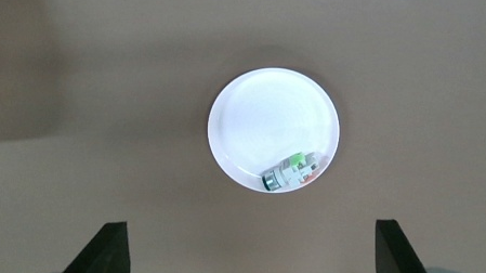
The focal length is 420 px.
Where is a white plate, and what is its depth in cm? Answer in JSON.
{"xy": [273, 113], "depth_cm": 59.4}
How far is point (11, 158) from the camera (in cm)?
62.2
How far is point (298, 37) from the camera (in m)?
0.575
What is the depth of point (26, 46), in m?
0.585
